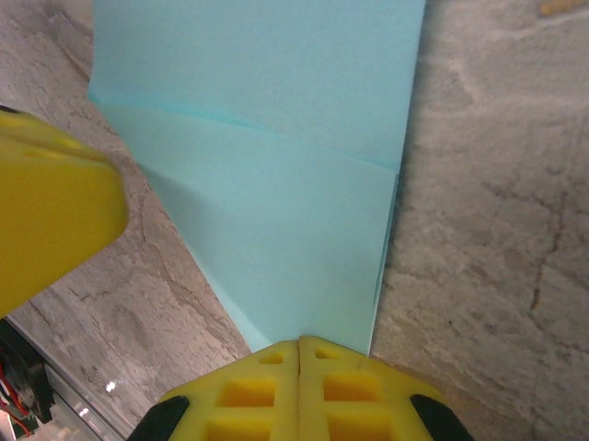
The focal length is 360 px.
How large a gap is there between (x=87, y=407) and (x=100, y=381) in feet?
0.182

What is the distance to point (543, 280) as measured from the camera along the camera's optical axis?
0.187ft

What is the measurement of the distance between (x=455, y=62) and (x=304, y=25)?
29 millimetres

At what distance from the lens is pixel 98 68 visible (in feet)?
0.361

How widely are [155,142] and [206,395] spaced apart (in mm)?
72

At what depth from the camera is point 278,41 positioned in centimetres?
7.1

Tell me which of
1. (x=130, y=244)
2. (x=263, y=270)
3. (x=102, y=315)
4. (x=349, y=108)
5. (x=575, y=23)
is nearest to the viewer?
(x=575, y=23)

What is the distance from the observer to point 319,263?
8.1 centimetres

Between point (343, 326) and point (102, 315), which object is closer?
point (343, 326)

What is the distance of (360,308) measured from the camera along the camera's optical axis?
79 millimetres

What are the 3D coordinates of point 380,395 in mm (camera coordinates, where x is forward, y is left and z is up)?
(66, -16, -33)

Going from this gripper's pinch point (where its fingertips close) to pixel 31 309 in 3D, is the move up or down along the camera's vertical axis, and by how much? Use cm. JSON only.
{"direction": "down", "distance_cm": 2.4}

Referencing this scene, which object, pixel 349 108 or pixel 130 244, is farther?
pixel 130 244

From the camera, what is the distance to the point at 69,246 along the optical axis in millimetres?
67

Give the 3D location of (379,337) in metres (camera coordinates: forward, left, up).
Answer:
(0.079, -0.019, -0.026)

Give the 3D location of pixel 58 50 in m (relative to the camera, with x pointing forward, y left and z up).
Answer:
(0.121, 0.081, 0.058)

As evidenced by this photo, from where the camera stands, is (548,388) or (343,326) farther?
(343,326)

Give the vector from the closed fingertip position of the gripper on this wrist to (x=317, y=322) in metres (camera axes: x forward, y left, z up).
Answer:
(-0.005, -0.004, 0.011)

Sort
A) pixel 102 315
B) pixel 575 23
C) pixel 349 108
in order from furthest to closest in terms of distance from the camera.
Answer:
1. pixel 102 315
2. pixel 349 108
3. pixel 575 23

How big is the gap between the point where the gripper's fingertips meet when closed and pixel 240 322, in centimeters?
2.2

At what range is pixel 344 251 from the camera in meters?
0.077

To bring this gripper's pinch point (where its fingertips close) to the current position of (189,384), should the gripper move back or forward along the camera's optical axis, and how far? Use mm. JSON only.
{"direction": "back", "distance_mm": 24}

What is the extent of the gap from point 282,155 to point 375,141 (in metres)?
0.022

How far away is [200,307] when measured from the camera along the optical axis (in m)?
0.118

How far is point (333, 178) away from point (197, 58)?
0.147 ft

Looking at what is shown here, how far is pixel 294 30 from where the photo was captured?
0.068 metres

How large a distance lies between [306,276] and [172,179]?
50 mm
